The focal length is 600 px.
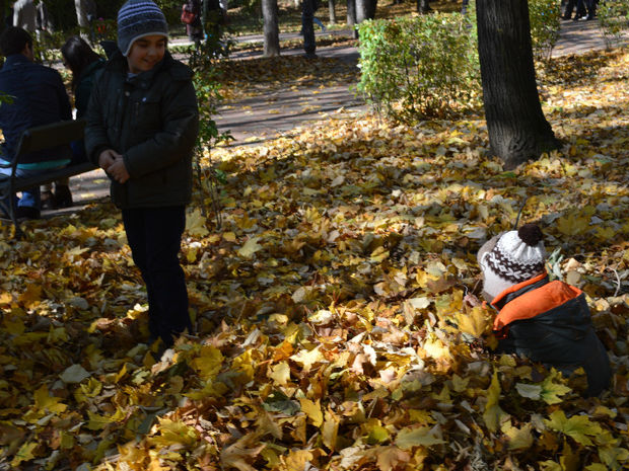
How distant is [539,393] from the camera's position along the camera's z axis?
8.20 feet

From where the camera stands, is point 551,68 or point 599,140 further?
point 551,68

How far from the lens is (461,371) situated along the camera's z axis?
8.75ft

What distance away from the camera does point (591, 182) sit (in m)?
5.05

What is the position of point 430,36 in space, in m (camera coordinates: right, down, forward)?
(1.52, -2.60, 7.81)

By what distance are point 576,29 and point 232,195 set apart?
1452 cm

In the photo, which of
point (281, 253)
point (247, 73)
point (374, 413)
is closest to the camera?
point (374, 413)

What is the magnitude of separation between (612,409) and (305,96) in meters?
9.58

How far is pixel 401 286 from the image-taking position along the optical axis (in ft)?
11.7

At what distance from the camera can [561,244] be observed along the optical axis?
4.08 meters

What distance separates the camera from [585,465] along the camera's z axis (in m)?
2.30

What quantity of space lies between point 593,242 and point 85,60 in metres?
4.44

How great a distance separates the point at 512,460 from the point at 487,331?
2.24ft

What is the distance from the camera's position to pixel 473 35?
28.3 feet

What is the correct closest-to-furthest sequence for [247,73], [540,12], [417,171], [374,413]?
1. [374,413]
2. [417,171]
3. [540,12]
4. [247,73]

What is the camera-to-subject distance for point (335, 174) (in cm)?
589

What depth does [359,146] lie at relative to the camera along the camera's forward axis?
6.88 meters

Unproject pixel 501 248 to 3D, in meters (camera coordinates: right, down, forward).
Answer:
(0.84, 0.06, 2.68)

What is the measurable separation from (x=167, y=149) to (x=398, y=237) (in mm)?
2089

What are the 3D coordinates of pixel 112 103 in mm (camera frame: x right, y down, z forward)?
(-928, -605, 2742)

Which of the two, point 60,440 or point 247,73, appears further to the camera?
point 247,73

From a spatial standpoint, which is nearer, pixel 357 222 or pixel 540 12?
pixel 357 222

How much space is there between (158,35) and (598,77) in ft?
31.6
